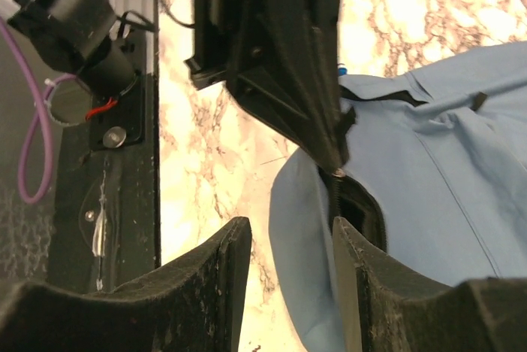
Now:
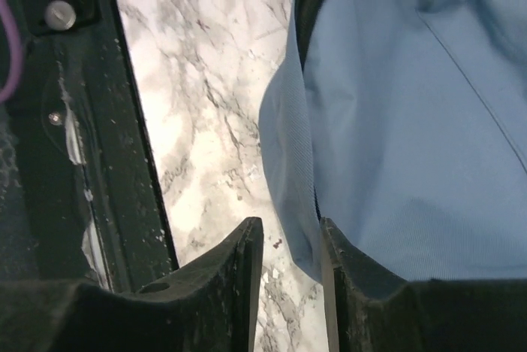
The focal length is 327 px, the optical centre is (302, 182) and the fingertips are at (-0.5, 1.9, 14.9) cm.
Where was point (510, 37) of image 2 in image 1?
[485, 162]
